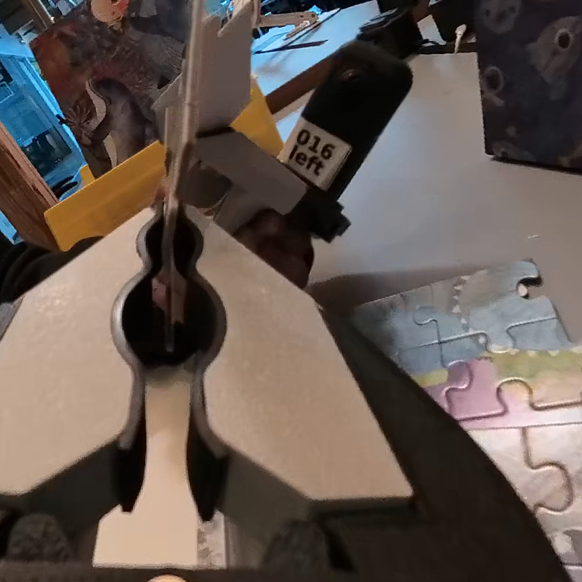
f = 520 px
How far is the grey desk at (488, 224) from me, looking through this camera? 32.1 centimetres.
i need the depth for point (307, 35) 123.5 centimetres.
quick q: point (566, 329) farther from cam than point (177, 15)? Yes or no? No.
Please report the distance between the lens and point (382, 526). 6.7 centimetres.
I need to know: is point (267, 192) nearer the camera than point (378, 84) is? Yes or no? Yes.
